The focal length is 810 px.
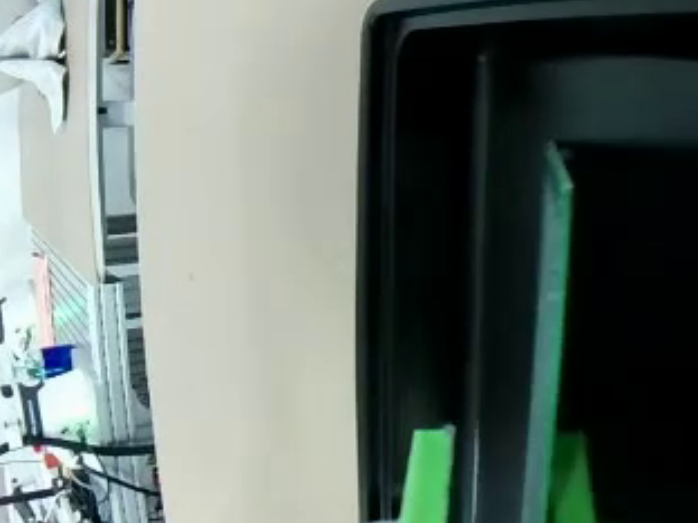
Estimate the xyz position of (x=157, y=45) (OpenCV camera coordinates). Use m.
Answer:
(-0.118, -0.128, 0.464)

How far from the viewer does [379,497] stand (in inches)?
8.33

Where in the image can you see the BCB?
(553, 329)

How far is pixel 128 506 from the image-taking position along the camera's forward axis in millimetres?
1531

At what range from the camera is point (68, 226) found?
1570mm

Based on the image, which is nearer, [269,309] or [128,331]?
[269,309]

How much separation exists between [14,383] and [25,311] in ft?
2.547

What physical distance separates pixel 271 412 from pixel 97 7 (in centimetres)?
113.7

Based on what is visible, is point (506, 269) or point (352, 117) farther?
point (352, 117)

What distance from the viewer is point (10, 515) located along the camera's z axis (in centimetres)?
253.6

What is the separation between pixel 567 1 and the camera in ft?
0.451

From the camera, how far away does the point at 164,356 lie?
50.5 centimetres

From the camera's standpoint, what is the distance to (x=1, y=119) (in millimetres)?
2560

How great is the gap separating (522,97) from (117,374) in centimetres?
138.0

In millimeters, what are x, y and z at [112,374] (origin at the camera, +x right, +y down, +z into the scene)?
(-447, 208, 1454)

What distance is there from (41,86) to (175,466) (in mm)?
1207

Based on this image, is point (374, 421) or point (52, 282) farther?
point (52, 282)

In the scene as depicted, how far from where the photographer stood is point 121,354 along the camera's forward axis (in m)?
1.462
